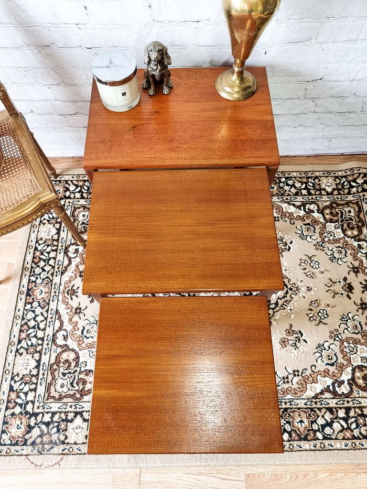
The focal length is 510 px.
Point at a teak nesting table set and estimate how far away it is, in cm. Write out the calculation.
Position in the image: (182, 251)
Opposite edges: (182, 450), (185, 70)
Apparent size = √((185 − 182)² + (450 − 70)²) = 380 px
Physical size ≈ 88.4 cm
Depth = focal length × physical size ÷ apparent size = 510 × 88.4 ÷ 380 = 118.6 cm
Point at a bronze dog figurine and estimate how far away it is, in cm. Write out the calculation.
Position in the image: (157, 67)
Opposite edges: (154, 94), (155, 41)
Apparent size = √((155 − 154)² + (94 − 41)²) = 53 px
Physical size ≈ 12.9 cm
Depth = focal length × physical size ÷ apparent size = 510 × 12.9 ÷ 53 = 124.1 cm
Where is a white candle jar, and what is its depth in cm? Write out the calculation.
Position in the image: (116, 79)
Opposite edges: (108, 51), (125, 110)
Apparent size = √((125 − 108)² + (110 − 51)²) = 61 px
Physical size ≈ 14.7 cm
Depth = focal length × physical size ÷ apparent size = 510 × 14.7 ÷ 61 = 122.9 cm
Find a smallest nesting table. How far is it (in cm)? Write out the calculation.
Position in the image: (184, 377)
Opposite edges: (94, 377), (273, 378)
Apparent size = √((273 − 94)² + (378 − 377)²) = 179 px
Physical size ≈ 39.5 cm
Depth = focal length × physical size ÷ apparent size = 510 × 39.5 ÷ 179 = 112.5 cm
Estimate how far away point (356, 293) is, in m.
1.567
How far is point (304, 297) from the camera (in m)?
1.569
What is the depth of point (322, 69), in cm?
141.7
